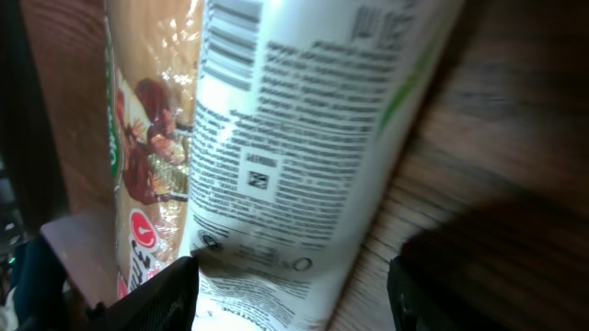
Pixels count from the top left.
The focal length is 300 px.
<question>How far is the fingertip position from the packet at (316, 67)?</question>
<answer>6.6 cm</answer>
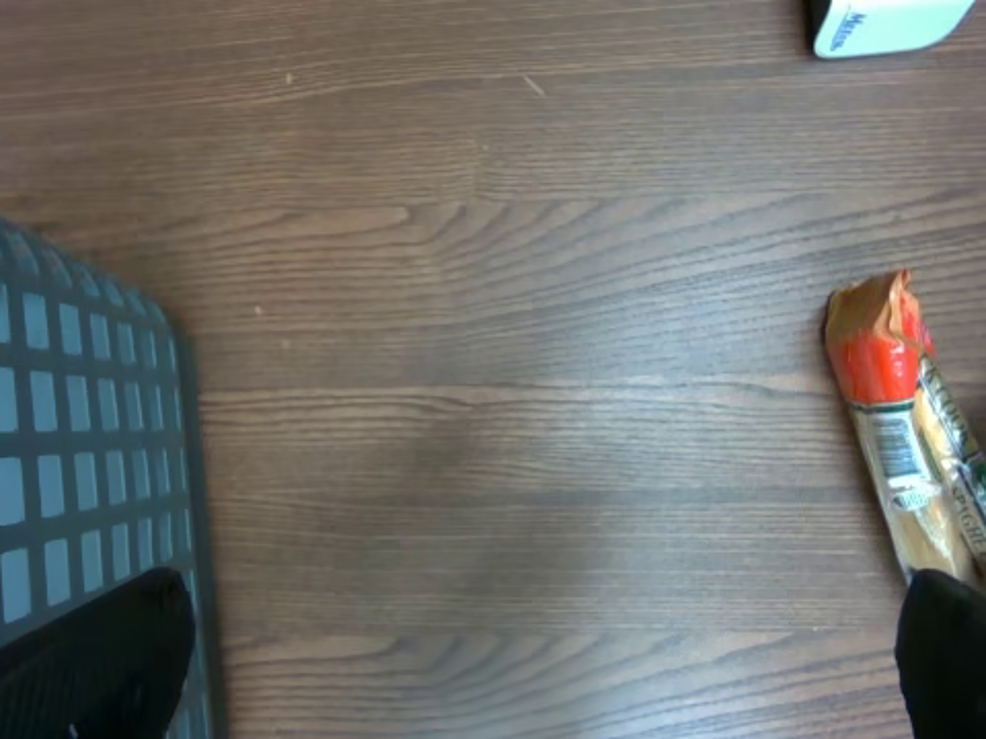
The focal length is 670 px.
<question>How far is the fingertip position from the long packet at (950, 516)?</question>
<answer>38.1 cm</answer>
